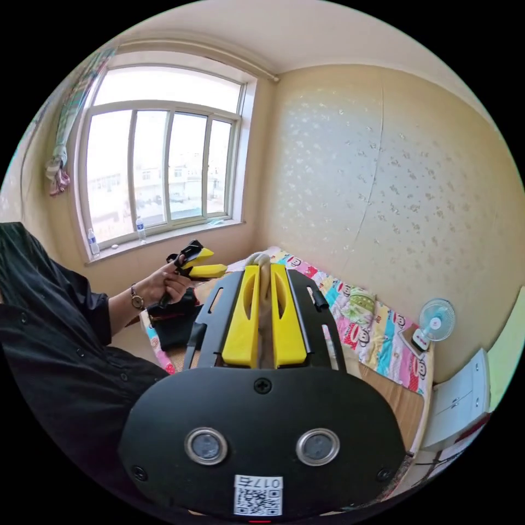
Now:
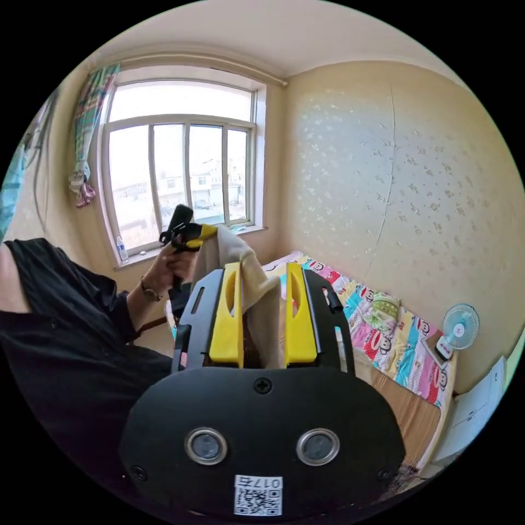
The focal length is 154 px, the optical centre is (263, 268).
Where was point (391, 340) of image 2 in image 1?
[369, 333]
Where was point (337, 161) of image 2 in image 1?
[320, 158]
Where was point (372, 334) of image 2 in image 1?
[350, 328]
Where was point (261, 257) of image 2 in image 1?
[237, 252]
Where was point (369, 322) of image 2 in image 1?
[348, 316]
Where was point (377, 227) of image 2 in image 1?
[355, 225]
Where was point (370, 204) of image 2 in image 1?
[350, 203]
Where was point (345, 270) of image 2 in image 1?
[322, 266]
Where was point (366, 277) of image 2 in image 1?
[343, 273]
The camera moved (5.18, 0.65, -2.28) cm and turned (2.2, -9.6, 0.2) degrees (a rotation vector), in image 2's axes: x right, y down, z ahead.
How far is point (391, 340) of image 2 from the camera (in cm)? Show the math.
Same point in image 1: (369, 333)
Lens distortion: too large to triangulate
Depth by eye ≈ 96.3 cm
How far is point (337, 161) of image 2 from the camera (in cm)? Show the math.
Same point in image 1: (320, 158)
Lens distortion: too large to triangulate
Depth by eye ≈ 137.2 cm
